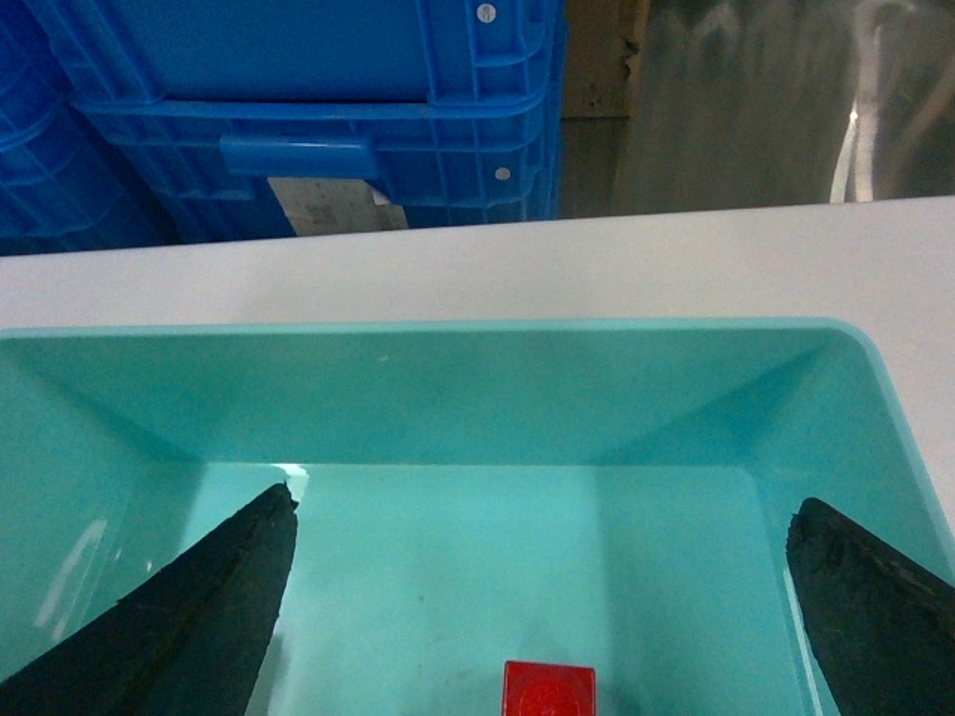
Query: The red block at [549, 689] sits on which side of the fingers, left or right? Use a full sentence.
Result: From the hand's current position, the red block at [549, 689] is to the right.
Query: Would the red block at [549, 689] remain out ahead of the end effector after it moves 0.06 meters forward?
Result: No.
